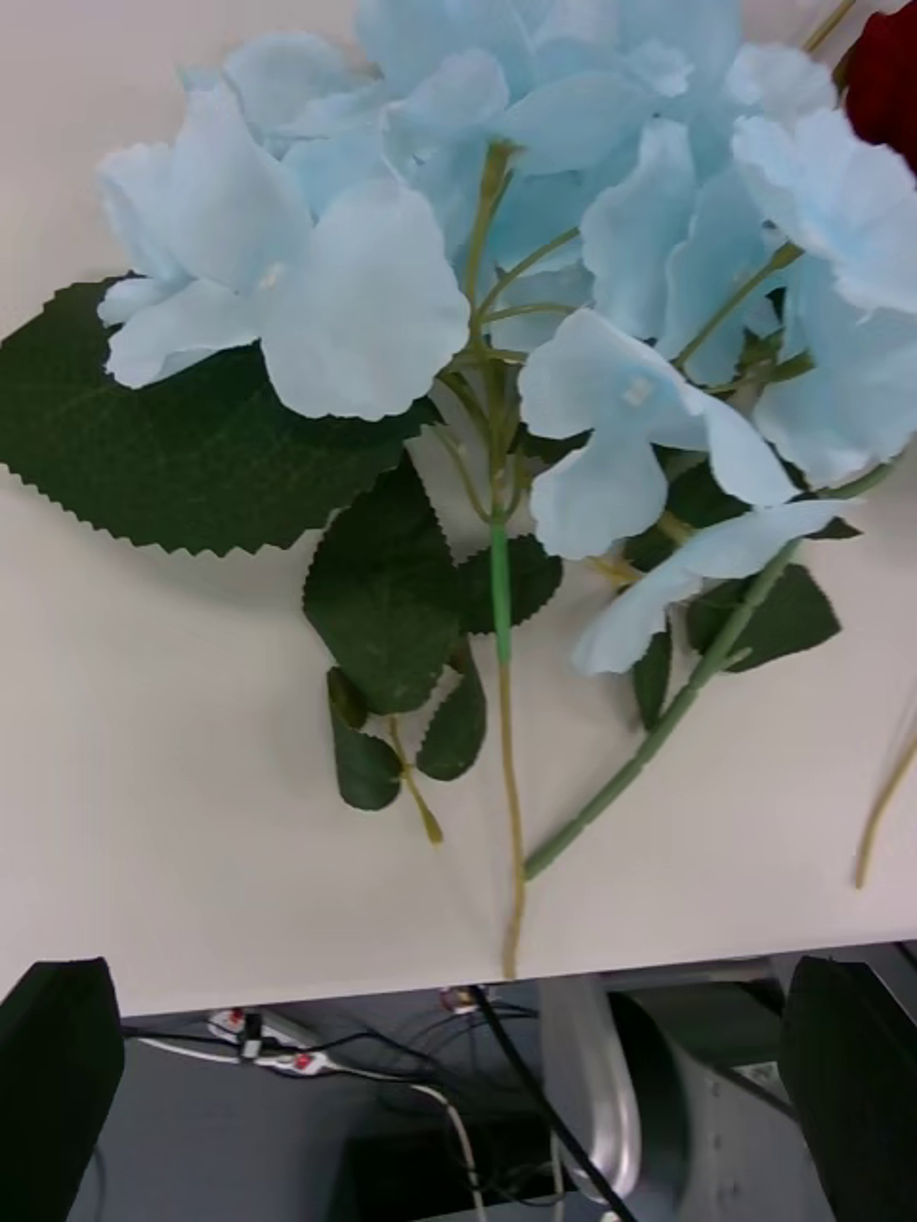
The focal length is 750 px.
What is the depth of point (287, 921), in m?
0.26
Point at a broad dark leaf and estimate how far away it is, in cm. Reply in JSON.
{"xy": [793, 613], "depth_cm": 27.4}
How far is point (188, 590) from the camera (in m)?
0.21
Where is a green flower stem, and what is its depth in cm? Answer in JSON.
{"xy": [721, 652], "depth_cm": 25.6}
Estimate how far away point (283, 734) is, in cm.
23.4
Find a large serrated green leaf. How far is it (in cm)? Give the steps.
Position in the image: (218, 455)
Endpoints: (158, 543), (228, 353)
Size in pixels = sqrt((228 - 158)**2 + (543 - 353)**2) = 202 px
Real size ~ 5.1 cm
Distance from the camera = focal length * real size / size in pixels = 750 * 5.1 / 202 = 18.9 cm
